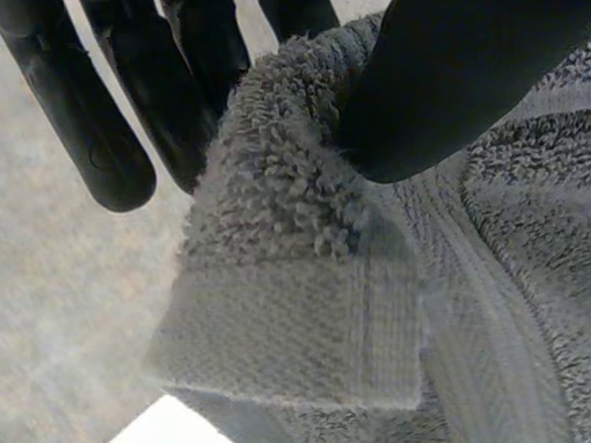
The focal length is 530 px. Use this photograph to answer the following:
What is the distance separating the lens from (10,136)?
0.605 metres

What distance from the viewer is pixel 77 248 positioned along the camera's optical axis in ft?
2.125

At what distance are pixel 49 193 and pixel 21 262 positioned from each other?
0.091 metres

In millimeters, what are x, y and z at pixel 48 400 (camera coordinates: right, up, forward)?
(-311, -226, 656)

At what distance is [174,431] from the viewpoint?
61.0 centimetres

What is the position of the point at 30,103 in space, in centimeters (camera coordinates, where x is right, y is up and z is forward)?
(-31.6, 14.1, 60.8)

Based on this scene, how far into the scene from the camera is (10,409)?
0.641 meters

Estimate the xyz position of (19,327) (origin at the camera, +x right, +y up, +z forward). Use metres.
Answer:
(-0.338, -0.130, 0.634)

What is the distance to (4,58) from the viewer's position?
0.592 meters

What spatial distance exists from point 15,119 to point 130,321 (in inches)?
11.33

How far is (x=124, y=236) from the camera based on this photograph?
0.666m

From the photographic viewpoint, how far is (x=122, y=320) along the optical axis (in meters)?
0.678

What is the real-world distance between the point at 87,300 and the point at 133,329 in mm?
71

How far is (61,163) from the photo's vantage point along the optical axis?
2.063 feet

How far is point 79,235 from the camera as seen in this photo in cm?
64.6
